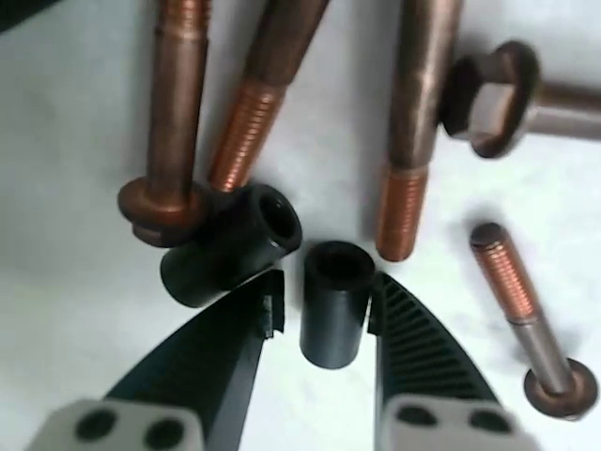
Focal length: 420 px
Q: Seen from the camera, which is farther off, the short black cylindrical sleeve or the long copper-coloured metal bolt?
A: the short black cylindrical sleeve
